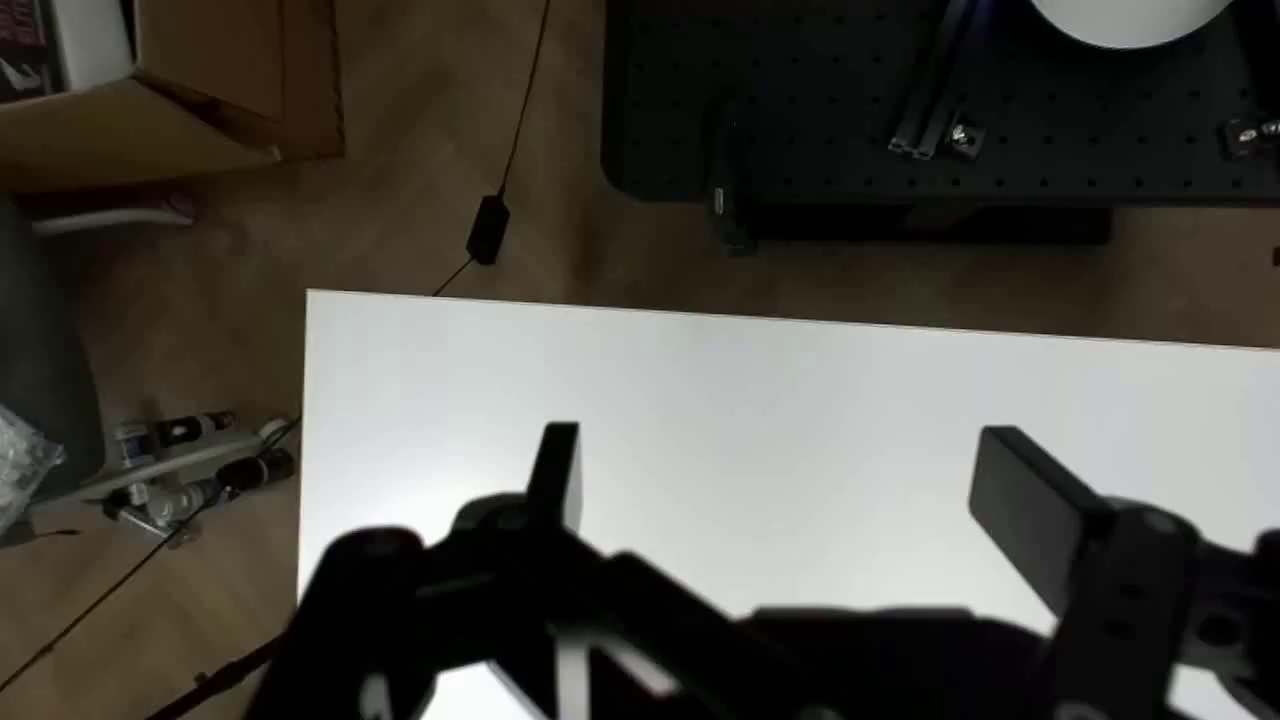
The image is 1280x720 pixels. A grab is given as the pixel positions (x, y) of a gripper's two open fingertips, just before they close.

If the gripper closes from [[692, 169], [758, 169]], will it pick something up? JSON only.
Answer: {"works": true}

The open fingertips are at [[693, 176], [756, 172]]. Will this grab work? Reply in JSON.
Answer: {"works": true}

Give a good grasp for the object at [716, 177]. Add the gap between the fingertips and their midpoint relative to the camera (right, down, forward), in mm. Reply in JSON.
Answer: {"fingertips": [[681, 165], [771, 178]], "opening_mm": 69, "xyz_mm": [62, -145, 554]}

